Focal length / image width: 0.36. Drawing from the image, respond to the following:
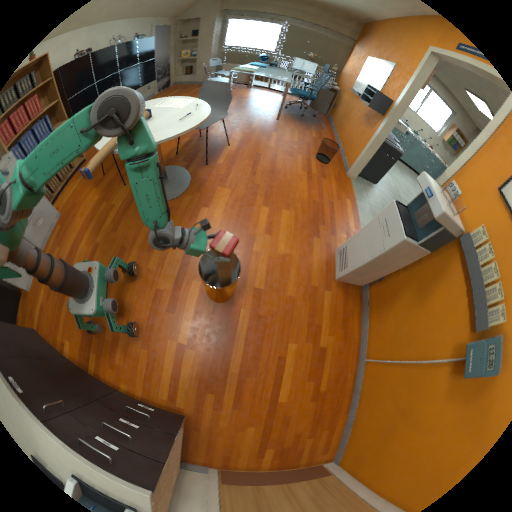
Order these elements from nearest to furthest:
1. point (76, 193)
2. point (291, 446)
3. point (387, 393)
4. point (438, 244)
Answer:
point (438, 244)
point (387, 393)
point (291, 446)
point (76, 193)

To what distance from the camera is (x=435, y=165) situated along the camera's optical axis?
265.5 cm

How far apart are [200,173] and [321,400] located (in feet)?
7.57

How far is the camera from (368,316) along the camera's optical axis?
1301mm

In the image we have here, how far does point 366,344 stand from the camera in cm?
120.0

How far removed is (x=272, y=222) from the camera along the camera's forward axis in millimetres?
1575

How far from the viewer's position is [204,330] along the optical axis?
3.728ft

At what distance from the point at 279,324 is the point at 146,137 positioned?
1279mm

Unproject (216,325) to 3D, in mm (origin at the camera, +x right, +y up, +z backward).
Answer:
(-268, -472, -1166)

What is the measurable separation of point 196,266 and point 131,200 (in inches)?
38.19

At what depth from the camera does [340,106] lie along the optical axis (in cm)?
248.8

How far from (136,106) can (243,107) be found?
10.924 ft

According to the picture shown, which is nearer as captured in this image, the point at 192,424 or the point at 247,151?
the point at 192,424

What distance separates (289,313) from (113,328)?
3.908 feet

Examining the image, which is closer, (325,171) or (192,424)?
(192,424)

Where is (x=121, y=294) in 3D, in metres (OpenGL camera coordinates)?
(-1.009, -0.289, -1.098)

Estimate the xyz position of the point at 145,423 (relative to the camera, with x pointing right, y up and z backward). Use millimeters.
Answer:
(-579, -878, -542)

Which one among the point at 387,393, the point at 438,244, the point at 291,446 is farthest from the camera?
the point at 291,446

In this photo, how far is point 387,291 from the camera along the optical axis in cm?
116.6

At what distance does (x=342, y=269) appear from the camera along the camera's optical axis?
1.38 m

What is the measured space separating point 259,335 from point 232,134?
2352mm

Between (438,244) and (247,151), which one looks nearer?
(438,244)

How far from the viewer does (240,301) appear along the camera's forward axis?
4.141 feet
